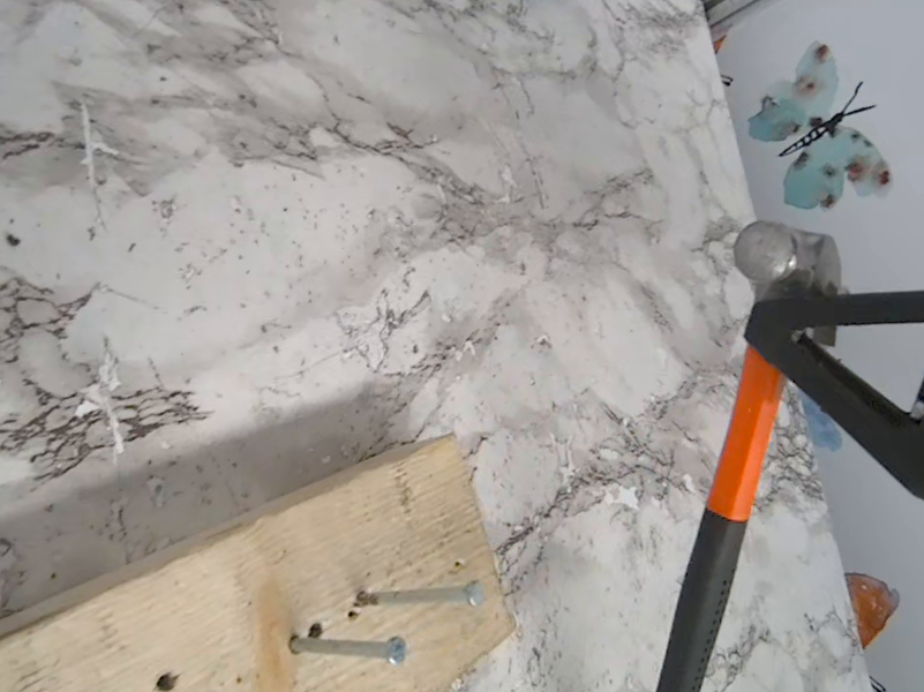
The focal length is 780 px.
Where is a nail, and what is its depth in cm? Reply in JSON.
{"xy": [466, 594], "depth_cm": 26.4}
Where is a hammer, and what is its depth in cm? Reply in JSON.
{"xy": [790, 262], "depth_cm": 26.6}
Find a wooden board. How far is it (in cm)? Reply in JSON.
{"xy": [197, 614], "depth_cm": 22.9}
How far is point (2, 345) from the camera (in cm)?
24.7
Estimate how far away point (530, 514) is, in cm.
40.0
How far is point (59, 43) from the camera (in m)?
0.284
